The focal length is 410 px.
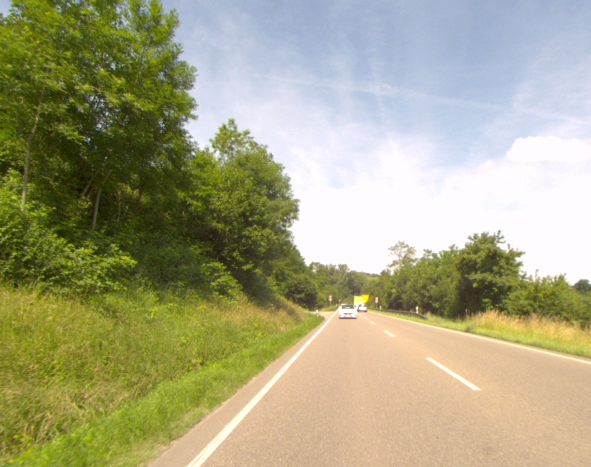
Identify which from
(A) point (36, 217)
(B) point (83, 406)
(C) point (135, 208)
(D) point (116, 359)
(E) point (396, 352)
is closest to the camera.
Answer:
(B) point (83, 406)

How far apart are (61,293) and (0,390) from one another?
16.5 ft

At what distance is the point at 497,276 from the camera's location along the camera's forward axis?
2696 cm

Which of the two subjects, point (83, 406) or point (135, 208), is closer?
point (83, 406)

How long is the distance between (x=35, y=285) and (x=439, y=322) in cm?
2429

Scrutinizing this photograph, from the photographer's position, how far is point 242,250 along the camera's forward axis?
25352 millimetres

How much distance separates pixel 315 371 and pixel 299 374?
0.45m

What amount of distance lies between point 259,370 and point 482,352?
298 inches

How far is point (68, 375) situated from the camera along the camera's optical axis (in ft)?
23.3

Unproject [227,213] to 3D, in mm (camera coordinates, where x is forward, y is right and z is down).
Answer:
(24258, -3612, -936)

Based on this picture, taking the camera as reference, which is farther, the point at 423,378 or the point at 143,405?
the point at 423,378

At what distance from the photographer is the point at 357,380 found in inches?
328

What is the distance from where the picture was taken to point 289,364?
11029mm

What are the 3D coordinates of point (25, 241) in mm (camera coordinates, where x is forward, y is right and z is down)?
(11175, -6488, 299)

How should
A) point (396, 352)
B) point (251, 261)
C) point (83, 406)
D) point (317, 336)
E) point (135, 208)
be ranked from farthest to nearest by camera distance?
point (251, 261), point (135, 208), point (317, 336), point (396, 352), point (83, 406)

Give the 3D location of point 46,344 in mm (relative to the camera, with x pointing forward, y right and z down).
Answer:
(7833, -4425, 2050)

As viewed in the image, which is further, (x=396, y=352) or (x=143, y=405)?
(x=396, y=352)

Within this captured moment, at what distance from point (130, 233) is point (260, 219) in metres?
10.7

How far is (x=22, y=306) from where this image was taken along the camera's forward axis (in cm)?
826

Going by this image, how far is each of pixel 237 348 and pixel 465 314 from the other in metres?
23.6

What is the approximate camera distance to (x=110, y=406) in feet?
22.2

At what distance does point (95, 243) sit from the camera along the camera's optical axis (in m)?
13.7

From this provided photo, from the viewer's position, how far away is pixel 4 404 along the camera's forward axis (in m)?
5.26
